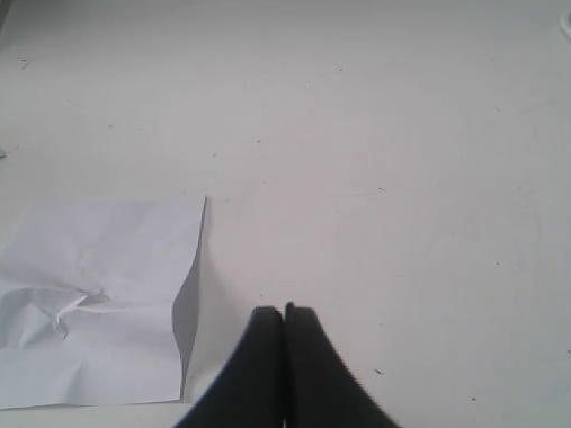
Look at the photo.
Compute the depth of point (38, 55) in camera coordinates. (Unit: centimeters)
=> It's roughly 45.1 cm from the lens.
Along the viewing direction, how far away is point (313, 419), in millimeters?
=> 76 mm from the camera.
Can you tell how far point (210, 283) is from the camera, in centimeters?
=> 28.8 cm from the camera.
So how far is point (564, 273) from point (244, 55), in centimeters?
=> Looks like 28.5 cm.
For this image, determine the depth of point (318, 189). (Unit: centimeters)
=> 33.7 cm, roughly.
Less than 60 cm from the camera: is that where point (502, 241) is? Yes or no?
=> Yes.
